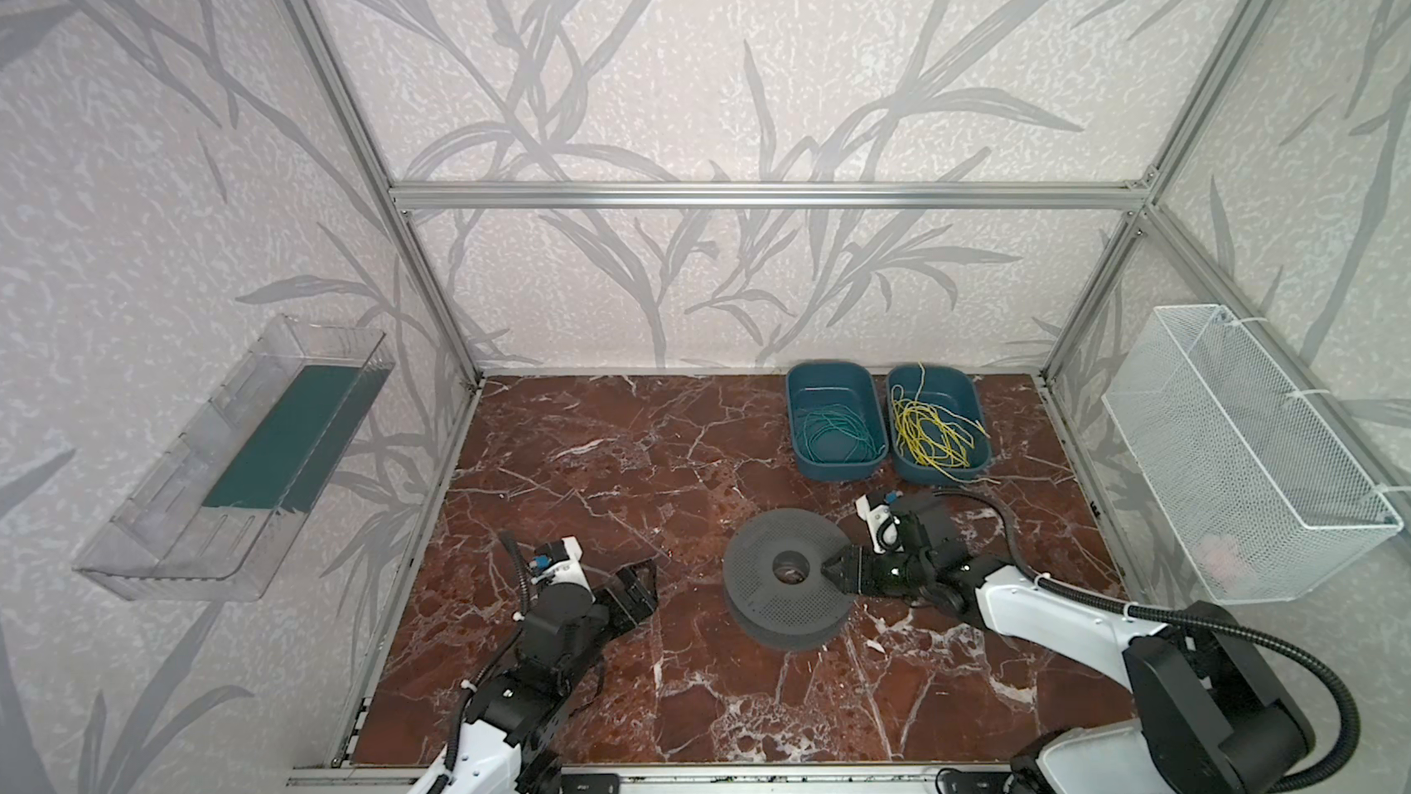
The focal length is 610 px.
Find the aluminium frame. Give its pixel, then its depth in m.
(452, 326), 1.157 m
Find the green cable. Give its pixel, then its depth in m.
(829, 441), 1.139 m
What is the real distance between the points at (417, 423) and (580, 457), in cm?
30.4
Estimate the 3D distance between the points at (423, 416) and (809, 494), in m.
0.71
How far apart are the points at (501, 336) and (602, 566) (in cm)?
53.2
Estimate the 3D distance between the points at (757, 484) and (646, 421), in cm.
25.3
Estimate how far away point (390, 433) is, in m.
1.01
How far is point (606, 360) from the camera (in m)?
1.26
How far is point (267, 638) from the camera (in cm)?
74.7
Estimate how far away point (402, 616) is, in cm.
91.6
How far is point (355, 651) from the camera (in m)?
0.91
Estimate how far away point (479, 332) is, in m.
1.20
